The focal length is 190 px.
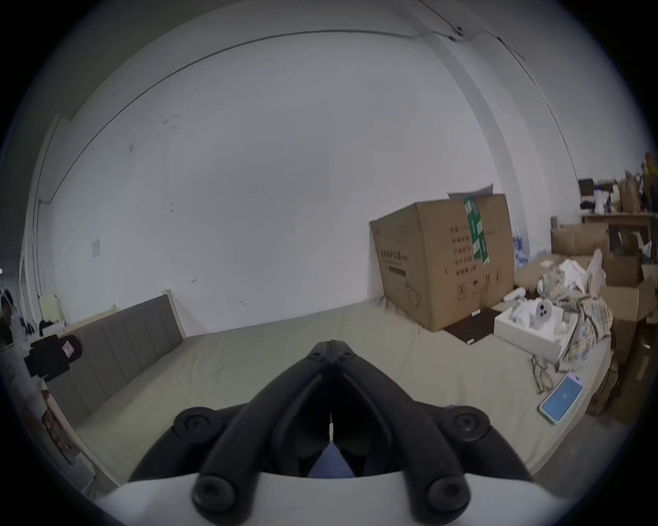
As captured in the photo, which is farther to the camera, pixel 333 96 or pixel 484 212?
pixel 333 96

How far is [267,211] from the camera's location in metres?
1.163

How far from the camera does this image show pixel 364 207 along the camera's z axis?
1212mm

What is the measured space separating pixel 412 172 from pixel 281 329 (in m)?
1.366

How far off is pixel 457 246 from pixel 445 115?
1.497 meters

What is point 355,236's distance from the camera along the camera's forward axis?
1.223m

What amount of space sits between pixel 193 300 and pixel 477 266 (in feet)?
5.493

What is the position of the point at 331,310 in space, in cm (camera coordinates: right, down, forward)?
(1.9, 29.7, 119.6)

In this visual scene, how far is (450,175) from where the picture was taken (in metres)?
1.248

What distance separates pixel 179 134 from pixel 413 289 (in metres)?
1.985

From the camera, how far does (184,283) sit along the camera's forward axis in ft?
3.761

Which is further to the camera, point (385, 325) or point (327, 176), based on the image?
point (327, 176)

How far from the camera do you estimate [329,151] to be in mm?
1160

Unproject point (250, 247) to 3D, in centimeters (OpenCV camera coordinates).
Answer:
(-49.8, -10.0, 117.2)

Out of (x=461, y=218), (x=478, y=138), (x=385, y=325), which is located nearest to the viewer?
(x=461, y=218)

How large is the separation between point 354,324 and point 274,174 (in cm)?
102.4

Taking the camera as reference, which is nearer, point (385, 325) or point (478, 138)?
point (385, 325)

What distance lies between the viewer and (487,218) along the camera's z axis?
62.4 cm

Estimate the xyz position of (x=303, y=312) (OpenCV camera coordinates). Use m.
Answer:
(-0.165, 0.322, 1.232)

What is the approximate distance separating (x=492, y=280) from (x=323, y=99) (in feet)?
5.161

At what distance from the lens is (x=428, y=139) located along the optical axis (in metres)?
1.206

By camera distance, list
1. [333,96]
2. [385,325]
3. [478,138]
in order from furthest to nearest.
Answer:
[478,138]
[333,96]
[385,325]

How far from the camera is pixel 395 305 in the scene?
3.403ft
